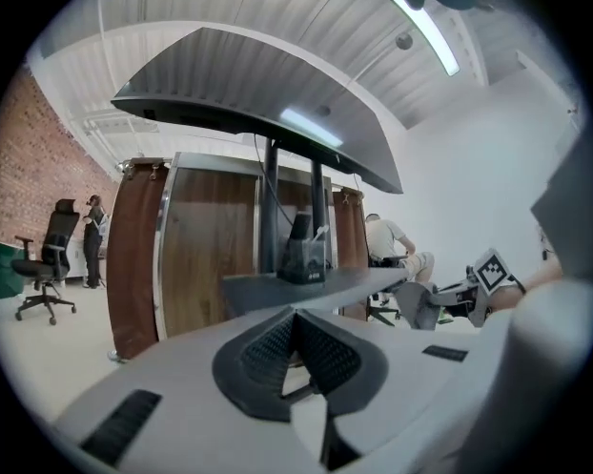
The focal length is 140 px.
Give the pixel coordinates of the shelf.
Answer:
(276,286)

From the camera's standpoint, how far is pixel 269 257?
1.394ft

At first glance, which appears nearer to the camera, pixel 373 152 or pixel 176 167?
pixel 176 167

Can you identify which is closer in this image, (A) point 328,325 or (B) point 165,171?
(A) point 328,325

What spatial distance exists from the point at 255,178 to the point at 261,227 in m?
0.322

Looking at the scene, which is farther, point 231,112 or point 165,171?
point 165,171

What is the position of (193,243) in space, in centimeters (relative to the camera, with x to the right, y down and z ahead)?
(-40.4, 2.7, 49.0)

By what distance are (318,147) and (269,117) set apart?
0.200 meters

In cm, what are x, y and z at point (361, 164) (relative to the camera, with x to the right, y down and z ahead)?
(29.6, -32.8, 57.9)

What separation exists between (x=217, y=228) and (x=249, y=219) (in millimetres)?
136

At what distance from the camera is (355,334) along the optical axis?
0.066 meters

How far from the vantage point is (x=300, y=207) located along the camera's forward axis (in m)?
0.681

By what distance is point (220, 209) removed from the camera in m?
0.553

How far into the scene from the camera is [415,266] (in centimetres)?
117.8

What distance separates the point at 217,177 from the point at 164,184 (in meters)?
0.258

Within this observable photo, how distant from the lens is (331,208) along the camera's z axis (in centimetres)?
72.2

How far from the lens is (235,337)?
64 mm

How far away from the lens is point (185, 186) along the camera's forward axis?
50.1cm
